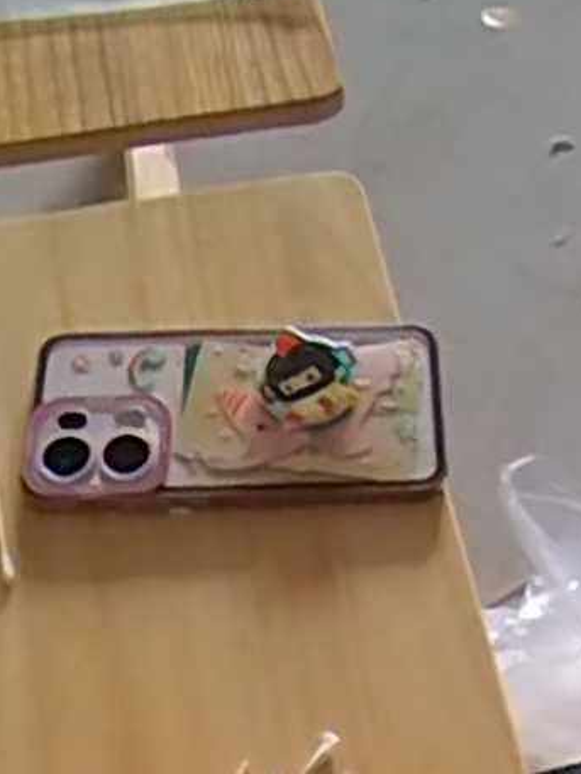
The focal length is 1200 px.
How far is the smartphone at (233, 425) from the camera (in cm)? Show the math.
Opposite edges: (26, 420), (441, 412)
Real span across the line of sight ≈ 16.4 cm
Span in the image = √((441 − 26)² + (420 − 412)²) = 415 px
Depth = focal length × real span ÷ span in the image = 1200 × 16.4 ÷ 415 = 47.4 cm
